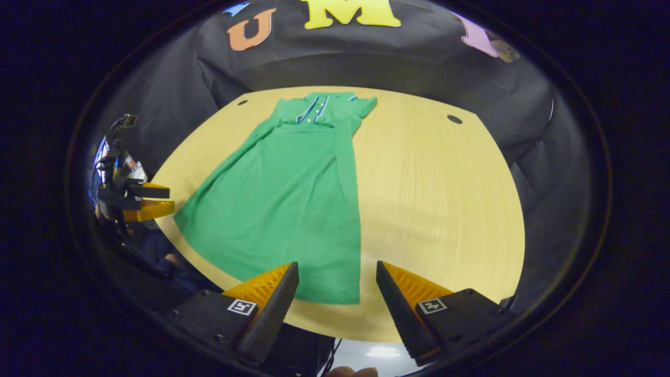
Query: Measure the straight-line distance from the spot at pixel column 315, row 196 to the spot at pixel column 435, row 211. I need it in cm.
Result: roughly 19.4 cm
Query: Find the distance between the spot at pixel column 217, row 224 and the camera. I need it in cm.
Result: roughly 23.8 cm
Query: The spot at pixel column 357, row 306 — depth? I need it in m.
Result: roughly 0.165 m
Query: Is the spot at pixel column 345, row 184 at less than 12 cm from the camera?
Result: no
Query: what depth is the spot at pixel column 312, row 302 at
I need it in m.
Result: roughly 0.171 m
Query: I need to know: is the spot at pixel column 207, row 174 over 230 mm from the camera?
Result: yes
